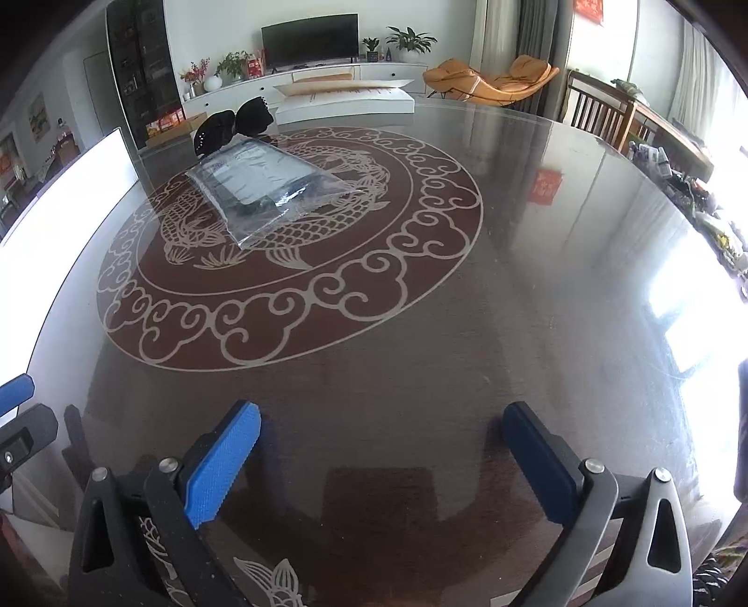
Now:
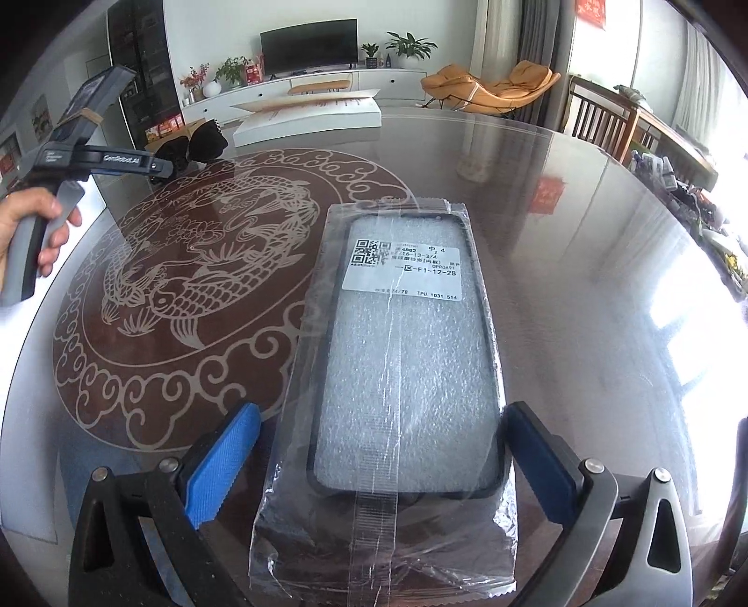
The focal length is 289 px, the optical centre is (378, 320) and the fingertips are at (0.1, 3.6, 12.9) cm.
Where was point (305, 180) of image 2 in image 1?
[365, 151]
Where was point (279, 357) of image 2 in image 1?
[393, 271]
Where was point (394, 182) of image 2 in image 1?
[444, 156]
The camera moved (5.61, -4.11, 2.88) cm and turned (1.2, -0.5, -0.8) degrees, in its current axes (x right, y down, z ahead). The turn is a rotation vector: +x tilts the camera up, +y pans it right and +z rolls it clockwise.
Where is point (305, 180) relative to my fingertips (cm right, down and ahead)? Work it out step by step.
Same point in image 1: (365, 151)
Lens distortion: too large to triangulate
Estimated depth: about 22.7 cm
Right of the camera: about -6.4 cm
Down from the camera: about -12.3 cm
Offset = (right, down, depth) - fingertips = (-6.4, -12.3, 22.7) - (0.1, 3.6, 12.9) = (-6.5, -15.9, 9.8) cm
Would the fingertips close on that exact spot? no
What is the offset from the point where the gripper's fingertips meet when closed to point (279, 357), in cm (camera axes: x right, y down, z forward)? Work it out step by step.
Same point in image 1: (393, 271)
Lens distortion: small
Corrected for the turn = (393, 271) rotated by (-1.2, 0.5, 0.8) degrees = (396, 277)
Parallax in x = 396 - 279 = 117 px
Pixels from centre = 396 - 378 = 18 px
Depth = (focal length * move right - pixels from centre * move ahead) / parallax = (289 * 5.61 - 18 * 2.88) / 117 = (1621.29 - 51.84) / 117 = 1569.45 / 117 = 13.4 cm
Right of the camera: about -4.8 cm
Down from the camera: about 1.8 cm
Offset = (right, down, depth) - fingertips = (-4.8, 1.8, 13.4) - (0.1, 3.6, 12.9) = (-4.9, -1.8, 0.5) cm
Would the fingertips close on that exact spot? maybe
